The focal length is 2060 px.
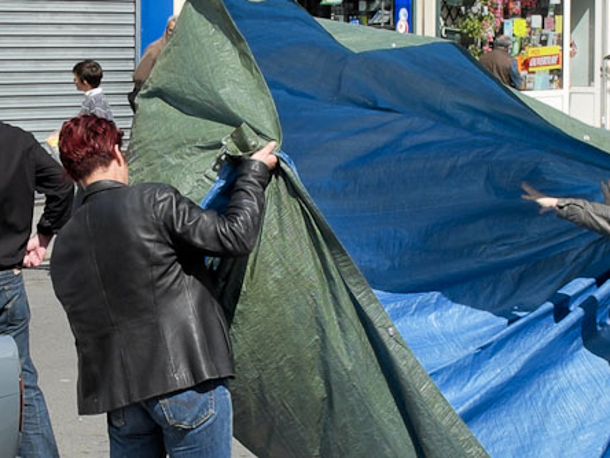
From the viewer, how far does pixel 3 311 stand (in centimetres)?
794

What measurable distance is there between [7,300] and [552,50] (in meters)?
21.8

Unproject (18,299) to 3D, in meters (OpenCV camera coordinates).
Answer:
(-1.12, 0.27, 8.00)

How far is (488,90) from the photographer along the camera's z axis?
6.96 metres

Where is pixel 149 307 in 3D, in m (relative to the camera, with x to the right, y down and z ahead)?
(-0.45, 0.22, 5.89)

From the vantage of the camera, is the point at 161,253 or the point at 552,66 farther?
the point at 552,66

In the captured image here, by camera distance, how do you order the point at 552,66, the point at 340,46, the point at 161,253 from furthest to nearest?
the point at 552,66 → the point at 340,46 → the point at 161,253

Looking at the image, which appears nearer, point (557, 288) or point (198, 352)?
point (198, 352)

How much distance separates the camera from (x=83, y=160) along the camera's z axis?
6.06m

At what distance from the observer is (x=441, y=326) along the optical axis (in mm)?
7303

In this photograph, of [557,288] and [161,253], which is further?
[557,288]

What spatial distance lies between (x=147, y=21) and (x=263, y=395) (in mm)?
16606

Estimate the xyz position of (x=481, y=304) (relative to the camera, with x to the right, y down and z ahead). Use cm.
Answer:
(62, 27, 740)

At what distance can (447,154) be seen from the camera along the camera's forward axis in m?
7.23

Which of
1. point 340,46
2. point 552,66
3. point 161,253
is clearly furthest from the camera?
point 552,66

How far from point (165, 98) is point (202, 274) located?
3.00 feet

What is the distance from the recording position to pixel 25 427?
7.83m

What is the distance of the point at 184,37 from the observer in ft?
22.2

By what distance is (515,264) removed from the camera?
7417mm

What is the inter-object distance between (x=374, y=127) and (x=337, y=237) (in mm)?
700

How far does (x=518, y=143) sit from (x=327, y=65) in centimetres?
72

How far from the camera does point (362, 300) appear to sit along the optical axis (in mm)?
6449

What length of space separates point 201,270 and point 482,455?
1137 mm
